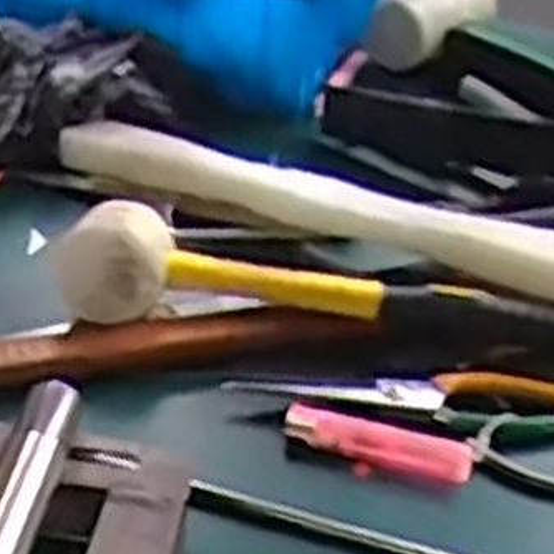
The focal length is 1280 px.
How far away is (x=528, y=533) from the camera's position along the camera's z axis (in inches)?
20.06

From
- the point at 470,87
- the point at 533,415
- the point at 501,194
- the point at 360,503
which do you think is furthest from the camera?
the point at 470,87

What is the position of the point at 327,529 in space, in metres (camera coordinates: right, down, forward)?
(0.020, 0.099, 0.503)

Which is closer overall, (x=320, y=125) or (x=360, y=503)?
(x=360, y=503)

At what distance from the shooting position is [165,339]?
58.5 cm

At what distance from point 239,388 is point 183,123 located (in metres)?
0.230

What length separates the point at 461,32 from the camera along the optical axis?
33.68 inches

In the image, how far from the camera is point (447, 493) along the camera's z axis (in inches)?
20.87

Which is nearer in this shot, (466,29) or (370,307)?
(370,307)

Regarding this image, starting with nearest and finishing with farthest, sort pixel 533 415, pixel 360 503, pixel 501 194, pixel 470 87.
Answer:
pixel 360 503
pixel 533 415
pixel 501 194
pixel 470 87

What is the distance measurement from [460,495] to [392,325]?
0.103 metres

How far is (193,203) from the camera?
27.11 inches

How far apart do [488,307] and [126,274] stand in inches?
6.44

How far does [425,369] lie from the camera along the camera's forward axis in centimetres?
60.4

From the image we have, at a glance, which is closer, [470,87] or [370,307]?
[370,307]

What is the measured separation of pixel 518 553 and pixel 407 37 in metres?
0.448

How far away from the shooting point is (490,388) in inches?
22.49

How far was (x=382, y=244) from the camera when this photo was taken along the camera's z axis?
2.110 ft

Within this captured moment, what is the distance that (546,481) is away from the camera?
538mm

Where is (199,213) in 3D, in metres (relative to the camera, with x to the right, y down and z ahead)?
(-0.041, -0.034, 0.688)

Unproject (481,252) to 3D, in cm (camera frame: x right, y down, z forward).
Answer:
(9.5, -1.0, 61.4)

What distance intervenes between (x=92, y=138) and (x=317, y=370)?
8.28 inches

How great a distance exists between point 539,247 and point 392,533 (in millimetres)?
176
